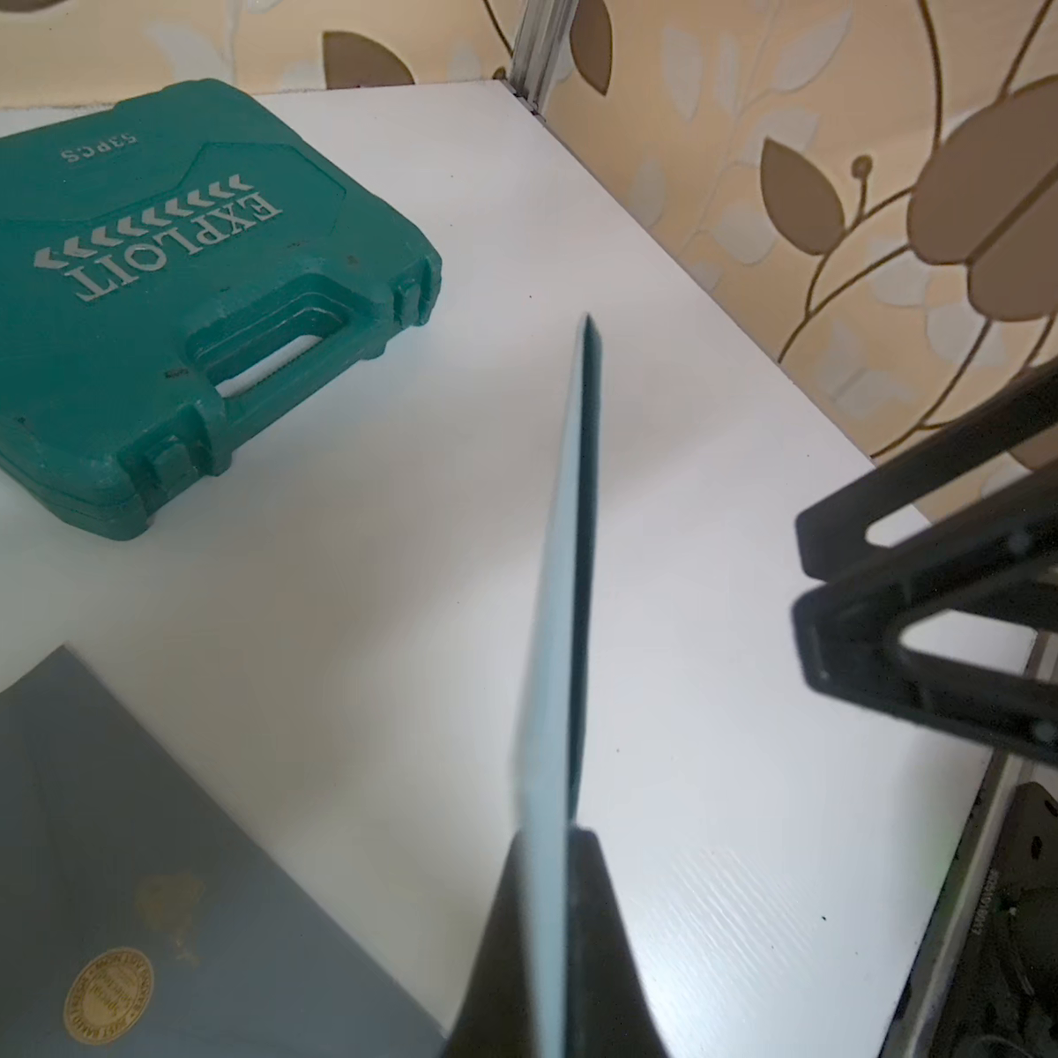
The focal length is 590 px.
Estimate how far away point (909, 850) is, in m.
0.336
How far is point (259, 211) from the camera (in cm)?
33.1
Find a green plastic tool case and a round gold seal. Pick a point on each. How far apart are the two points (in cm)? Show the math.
Green plastic tool case: at (61, 273), depth ≈ 27.0 cm
Round gold seal: at (108, 997), depth ≈ 20.3 cm
Difference in the image plane ≈ 27.0 cm
Depth difference = 27.0 - 20.3 = 6.7 cm
Total distance = √(difference in the image plane² + depth difference²) = √(27.0² + 6.7²) = 27.8 cm
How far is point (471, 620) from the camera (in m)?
0.314
